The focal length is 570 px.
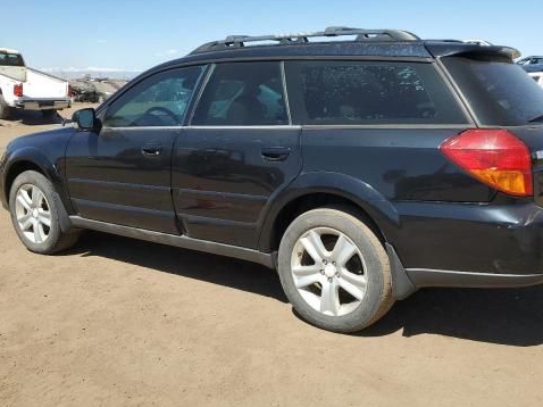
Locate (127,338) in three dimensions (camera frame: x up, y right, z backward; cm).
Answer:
(-80, -86, -346)

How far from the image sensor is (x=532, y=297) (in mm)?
3784

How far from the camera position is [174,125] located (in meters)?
4.05

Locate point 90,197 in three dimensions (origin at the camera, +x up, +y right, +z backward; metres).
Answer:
(0.05, -1.43, -4.62)

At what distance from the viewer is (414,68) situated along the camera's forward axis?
3066mm

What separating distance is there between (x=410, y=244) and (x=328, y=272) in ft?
1.88

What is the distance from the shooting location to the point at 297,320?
3637mm

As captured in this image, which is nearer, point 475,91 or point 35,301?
point 475,91

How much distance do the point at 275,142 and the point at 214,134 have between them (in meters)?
0.52

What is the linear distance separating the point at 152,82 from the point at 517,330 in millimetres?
3066

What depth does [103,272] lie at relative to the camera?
4652mm

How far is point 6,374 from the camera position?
3072mm

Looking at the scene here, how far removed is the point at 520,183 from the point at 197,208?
6.84 ft

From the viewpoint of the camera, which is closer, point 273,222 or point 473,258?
point 473,258

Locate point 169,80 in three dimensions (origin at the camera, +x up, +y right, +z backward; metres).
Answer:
(0.90, -0.74, -4.24)

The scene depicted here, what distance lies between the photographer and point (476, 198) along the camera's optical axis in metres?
2.78

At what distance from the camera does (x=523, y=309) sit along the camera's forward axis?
11.8 feet

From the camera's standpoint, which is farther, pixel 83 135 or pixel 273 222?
pixel 83 135

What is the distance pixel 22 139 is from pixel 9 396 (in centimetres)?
299

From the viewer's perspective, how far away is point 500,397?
2.66 m

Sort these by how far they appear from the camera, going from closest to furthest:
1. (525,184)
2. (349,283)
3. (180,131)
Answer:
(525,184), (349,283), (180,131)

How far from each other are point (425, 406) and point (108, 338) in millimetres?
1896

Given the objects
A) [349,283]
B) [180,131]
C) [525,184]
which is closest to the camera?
[525,184]
